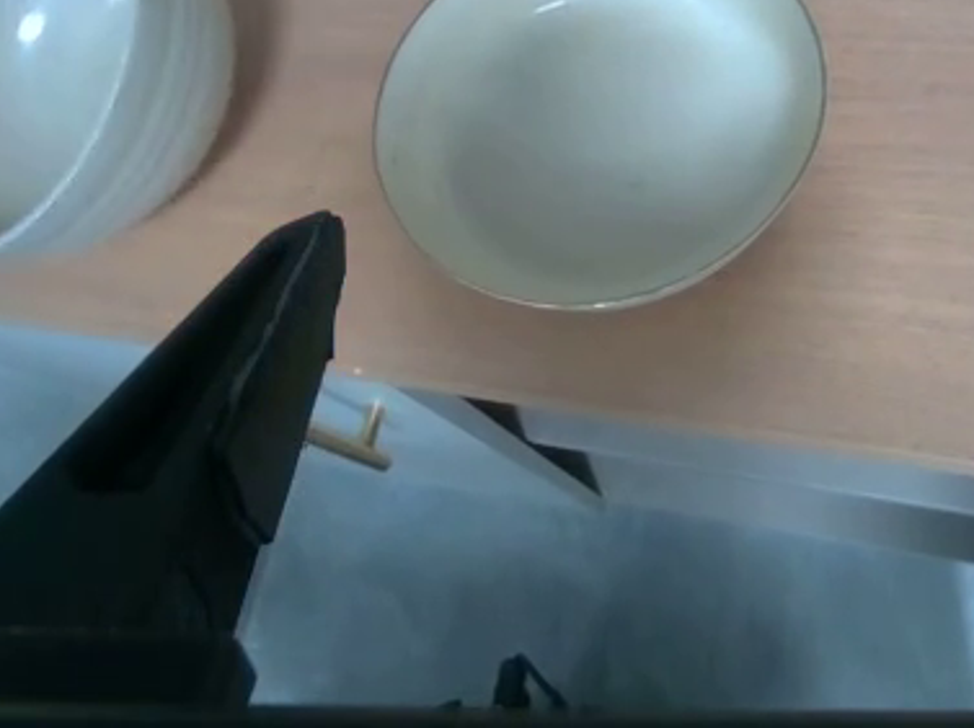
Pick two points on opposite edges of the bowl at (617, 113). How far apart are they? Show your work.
True size: about 14.1 cm
Edges: (378, 113), (822, 113)
Size in the image = 822 - 378 = 444 px
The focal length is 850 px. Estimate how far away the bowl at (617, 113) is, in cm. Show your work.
Distance = focal length * true size / size in the image = 850 * 14.1 / 444 = 27.0 cm
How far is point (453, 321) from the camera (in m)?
0.268
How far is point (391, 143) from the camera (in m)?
0.274
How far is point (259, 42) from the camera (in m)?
0.333
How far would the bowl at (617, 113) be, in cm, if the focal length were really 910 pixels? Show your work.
Distance = focal length * true size / size in the image = 910 * 14.1 / 444 = 28.9 cm
